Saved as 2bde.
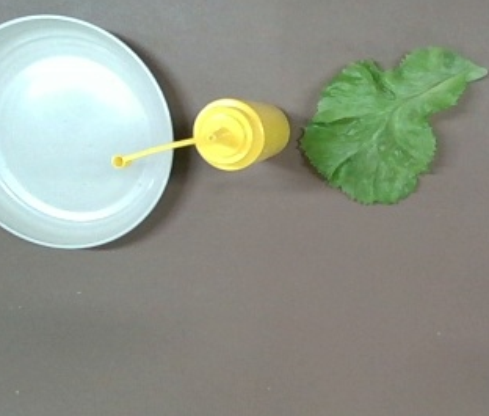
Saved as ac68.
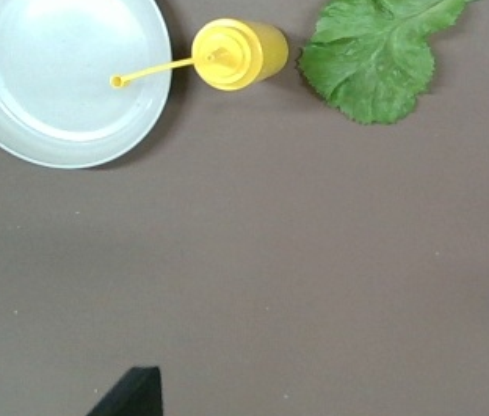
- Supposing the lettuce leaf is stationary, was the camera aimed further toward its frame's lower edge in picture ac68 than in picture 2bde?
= yes
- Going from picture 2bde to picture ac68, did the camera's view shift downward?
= yes
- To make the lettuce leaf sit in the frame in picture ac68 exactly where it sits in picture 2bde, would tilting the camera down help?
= no
